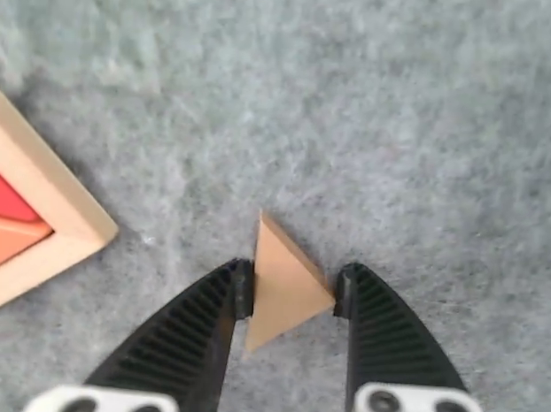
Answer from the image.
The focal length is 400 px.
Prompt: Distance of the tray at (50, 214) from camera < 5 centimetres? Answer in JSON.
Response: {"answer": false}

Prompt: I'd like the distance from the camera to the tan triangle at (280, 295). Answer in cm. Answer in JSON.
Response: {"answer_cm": 11.9}

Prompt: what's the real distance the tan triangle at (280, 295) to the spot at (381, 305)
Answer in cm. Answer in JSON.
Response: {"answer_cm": 3.0}

